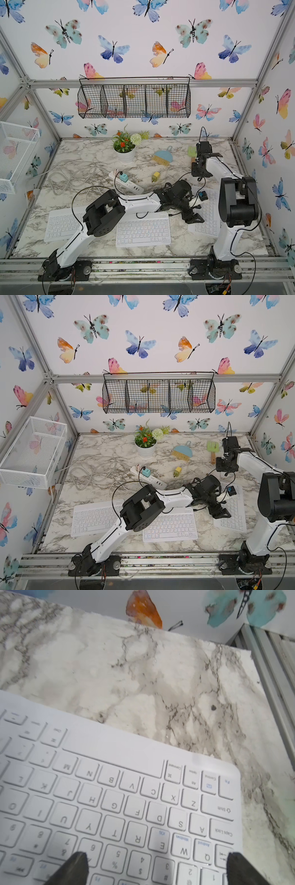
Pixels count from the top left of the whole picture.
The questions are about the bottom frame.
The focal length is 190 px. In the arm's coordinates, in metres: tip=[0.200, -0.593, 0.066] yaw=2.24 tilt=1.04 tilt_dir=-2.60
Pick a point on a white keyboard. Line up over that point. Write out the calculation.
White keyboard: at (57, 801)
Where the gripper would land: (141, 864)
Offset right in the picture ≈ -0.063 m
Offset up in the picture ≈ 0.036 m
Picture right, in the arm's axes = (cos(yaw), sin(yaw)) = (cos(2.24), sin(2.24)) = (-0.620, 0.784)
Picture up, in the arm's axes = (-sin(yaw), cos(yaw)) = (-0.784, -0.620)
Move = offset right × picture right + offset up × picture up = -0.063 × (-0.620, 0.784) + 0.036 × (-0.784, -0.620) = (0.011, -0.072) m
Goal = tip + move = (0.200, -0.593) + (0.011, -0.072) = (0.211, -0.665) m
Distance to move = √(0.011² + (-0.072)²) = 0.073 m
Already lined up (within 0.02 m)? 0.073 ≥ 0.02, so no
